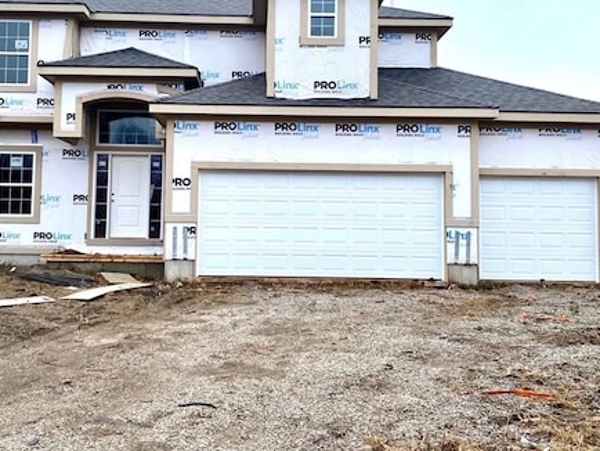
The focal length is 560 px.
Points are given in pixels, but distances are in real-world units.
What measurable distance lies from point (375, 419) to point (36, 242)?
10.7m

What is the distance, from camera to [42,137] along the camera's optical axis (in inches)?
493

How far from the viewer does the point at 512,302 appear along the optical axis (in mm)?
9562

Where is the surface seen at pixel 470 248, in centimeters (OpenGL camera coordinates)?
(326, -42, -1102)

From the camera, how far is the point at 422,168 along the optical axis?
36.1ft

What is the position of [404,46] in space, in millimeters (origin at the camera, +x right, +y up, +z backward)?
(2652, 4572, -14121)

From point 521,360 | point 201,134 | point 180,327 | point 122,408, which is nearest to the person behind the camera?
point 122,408

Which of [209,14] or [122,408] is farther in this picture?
[209,14]

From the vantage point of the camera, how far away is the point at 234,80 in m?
12.2

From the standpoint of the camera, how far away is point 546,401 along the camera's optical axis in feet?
14.8

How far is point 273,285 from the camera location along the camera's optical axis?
1056 centimetres

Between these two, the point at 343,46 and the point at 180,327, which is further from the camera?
the point at 343,46

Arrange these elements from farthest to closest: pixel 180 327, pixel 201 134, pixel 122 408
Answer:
pixel 201 134 → pixel 180 327 → pixel 122 408

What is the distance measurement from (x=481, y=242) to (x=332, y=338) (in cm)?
591

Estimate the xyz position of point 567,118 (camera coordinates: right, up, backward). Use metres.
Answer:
(5.38, 2.18, -11.53)

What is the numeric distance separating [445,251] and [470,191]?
1.26m

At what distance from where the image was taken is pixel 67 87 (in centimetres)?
1154

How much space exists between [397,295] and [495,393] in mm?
5182

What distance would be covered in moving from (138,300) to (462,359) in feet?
17.6

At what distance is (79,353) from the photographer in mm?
6002

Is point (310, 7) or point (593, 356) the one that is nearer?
point (593, 356)

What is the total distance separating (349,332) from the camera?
6996 millimetres

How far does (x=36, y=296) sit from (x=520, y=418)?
7610 mm
